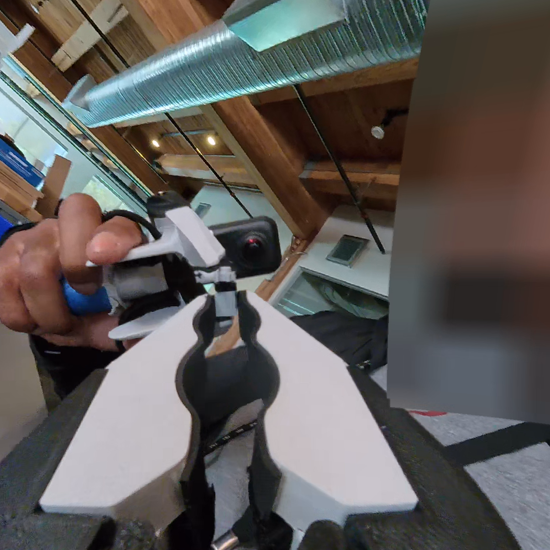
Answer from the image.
What distance is the ribbed silver ventilation duct at (246, 73) from the camera at? Tell me briefly.
Answer:
Estimated at 269 centimetres.
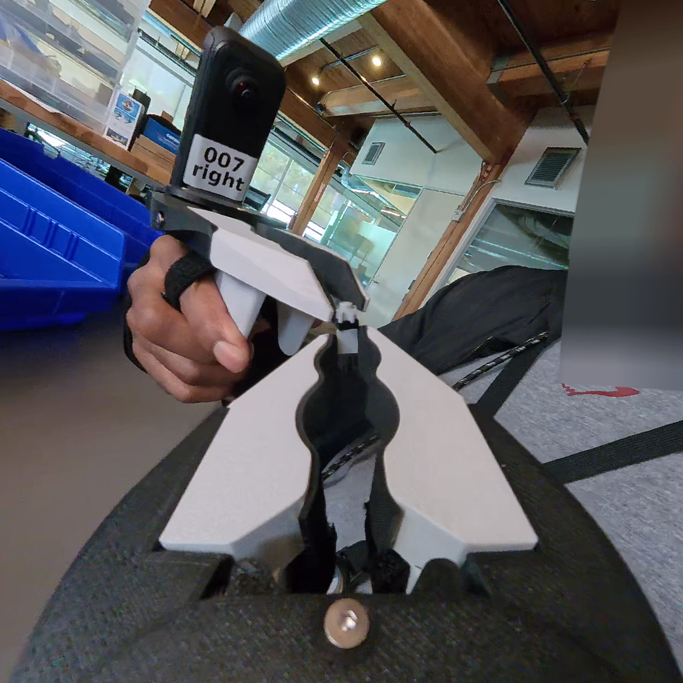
What distance is the ribbed blue plastic bin at (10, 238) from the camera at? Tell me briefly.
Answer:
Estimated at 38 centimetres.
